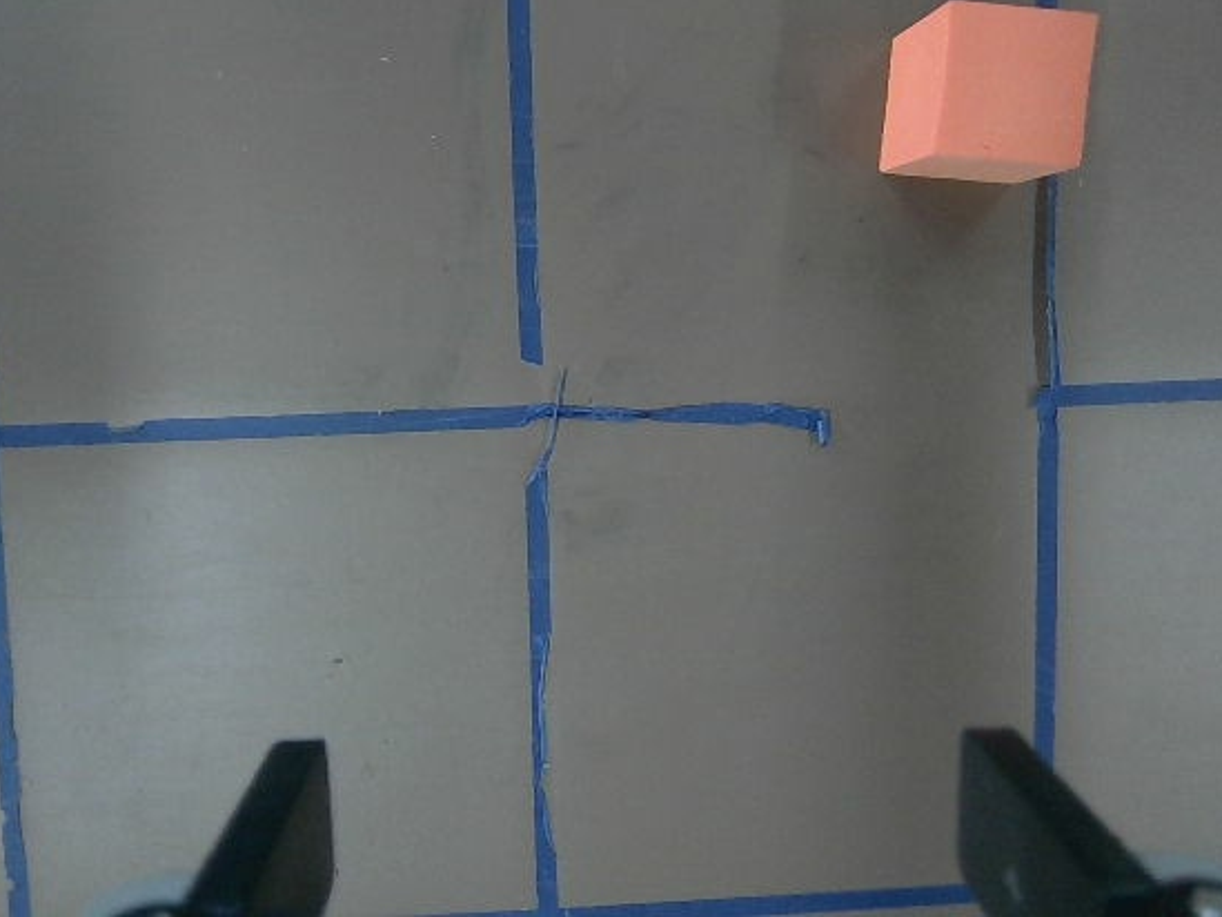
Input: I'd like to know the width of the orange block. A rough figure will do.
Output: 0.08m
